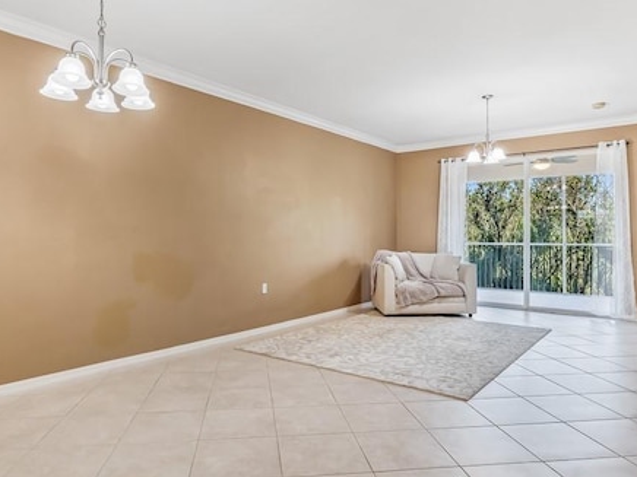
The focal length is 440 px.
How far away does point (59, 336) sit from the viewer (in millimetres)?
3312

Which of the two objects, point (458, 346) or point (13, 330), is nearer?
point (13, 330)

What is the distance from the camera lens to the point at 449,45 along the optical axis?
11.8 feet

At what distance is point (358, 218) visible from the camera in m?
6.77

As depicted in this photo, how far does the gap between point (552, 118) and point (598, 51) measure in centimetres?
233

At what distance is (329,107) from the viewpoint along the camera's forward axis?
17.5ft

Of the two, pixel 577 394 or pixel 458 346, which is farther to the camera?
pixel 458 346

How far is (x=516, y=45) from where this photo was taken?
142 inches

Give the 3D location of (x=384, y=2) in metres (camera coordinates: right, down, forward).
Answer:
(0.43, -1.55, 2.89)

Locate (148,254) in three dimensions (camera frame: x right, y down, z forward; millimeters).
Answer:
(-1533, 143, 3912)

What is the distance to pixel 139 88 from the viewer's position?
87.0 inches

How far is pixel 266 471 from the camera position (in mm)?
2086

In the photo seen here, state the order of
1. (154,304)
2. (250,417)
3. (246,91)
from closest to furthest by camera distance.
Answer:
(250,417) < (154,304) < (246,91)

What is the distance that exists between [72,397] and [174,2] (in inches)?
108

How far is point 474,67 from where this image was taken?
161 inches

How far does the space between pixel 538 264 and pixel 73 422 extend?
626cm

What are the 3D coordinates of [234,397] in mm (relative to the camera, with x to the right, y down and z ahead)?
(-579, 1086, 3023)

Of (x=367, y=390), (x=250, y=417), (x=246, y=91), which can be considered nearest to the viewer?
(x=250, y=417)

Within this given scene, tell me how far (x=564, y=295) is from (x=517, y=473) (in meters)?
5.02

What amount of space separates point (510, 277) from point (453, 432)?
16.3 feet

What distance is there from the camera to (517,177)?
22.3ft

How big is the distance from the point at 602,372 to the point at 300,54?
3.59 metres

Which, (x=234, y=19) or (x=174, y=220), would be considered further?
(x=174, y=220)
